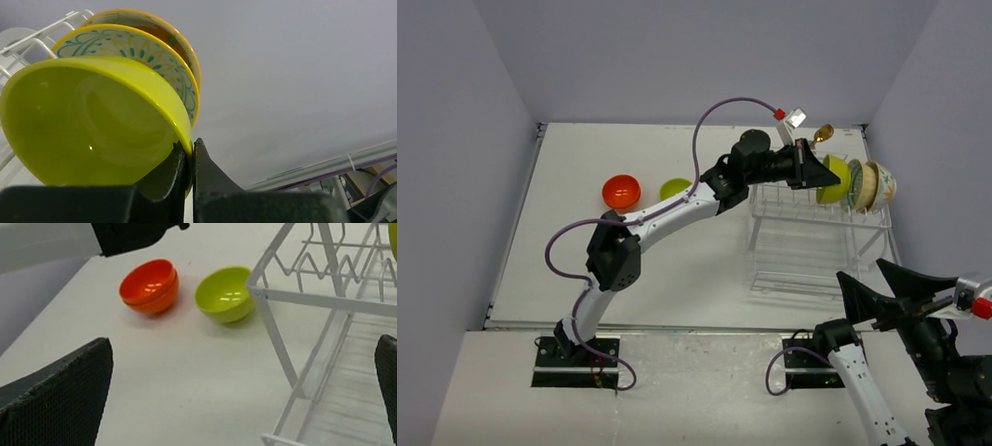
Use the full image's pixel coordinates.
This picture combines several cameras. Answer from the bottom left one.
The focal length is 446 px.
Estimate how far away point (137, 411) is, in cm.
67.7
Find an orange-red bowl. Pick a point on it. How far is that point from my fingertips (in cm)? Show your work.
Where the fingertips would meet: at (244, 334), depth: about 14.9 cm
Orange-red bowl: at (150, 286), depth: about 85.7 cm
Forward = object depth - fingertip depth = 85.7 - 14.9 = 70.8 cm
Right of the fingertips: about -18.7 cm
Down from the fingertips: about -0.6 cm
Distance = sqrt(forward^2 + right^2 + down^2) = sqrt(70.8^2 + (-18.7)^2 + (-0.6)^2) = 73.2 cm
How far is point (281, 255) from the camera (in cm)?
86.1
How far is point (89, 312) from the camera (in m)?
0.922
